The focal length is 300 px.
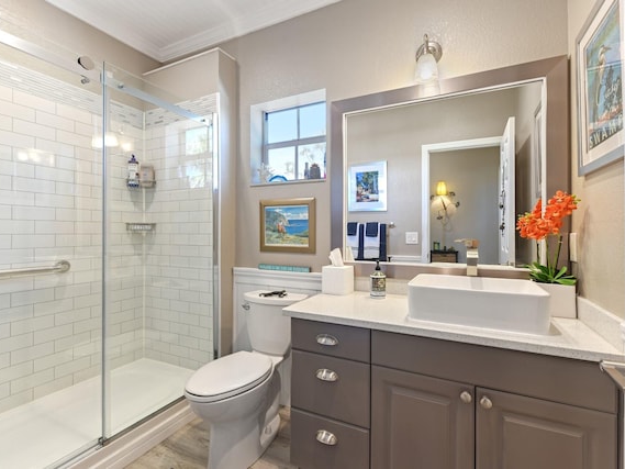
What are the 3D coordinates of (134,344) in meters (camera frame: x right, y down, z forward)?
(-1.39, 0.86, 2.39)

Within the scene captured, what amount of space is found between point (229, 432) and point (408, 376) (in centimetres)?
96

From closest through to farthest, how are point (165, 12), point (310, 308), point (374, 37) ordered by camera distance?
1. point (310, 308)
2. point (374, 37)
3. point (165, 12)

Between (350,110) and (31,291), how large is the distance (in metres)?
2.34

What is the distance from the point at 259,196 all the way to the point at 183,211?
659 millimetres

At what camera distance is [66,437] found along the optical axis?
5.44 ft

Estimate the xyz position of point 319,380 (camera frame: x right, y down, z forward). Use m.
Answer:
(0.03, 0.67, 1.34)

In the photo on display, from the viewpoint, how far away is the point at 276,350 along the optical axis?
1796mm

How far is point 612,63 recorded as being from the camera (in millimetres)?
935

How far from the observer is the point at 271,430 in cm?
173

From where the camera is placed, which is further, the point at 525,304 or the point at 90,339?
the point at 90,339

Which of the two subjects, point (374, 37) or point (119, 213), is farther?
point (119, 213)

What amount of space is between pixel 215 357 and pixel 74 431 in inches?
32.4

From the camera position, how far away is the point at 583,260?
1157 mm

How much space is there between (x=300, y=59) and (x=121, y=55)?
1.48m

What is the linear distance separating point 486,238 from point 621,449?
91 centimetres

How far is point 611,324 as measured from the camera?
93 cm

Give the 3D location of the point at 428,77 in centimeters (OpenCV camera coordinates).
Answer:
(62, -83, 153)

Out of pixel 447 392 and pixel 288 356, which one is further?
pixel 288 356

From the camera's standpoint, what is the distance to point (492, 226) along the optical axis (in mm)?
1495

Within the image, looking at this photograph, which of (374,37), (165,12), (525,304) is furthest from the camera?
(165,12)

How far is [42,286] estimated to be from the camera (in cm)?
203

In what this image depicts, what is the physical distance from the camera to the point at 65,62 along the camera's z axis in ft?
6.16
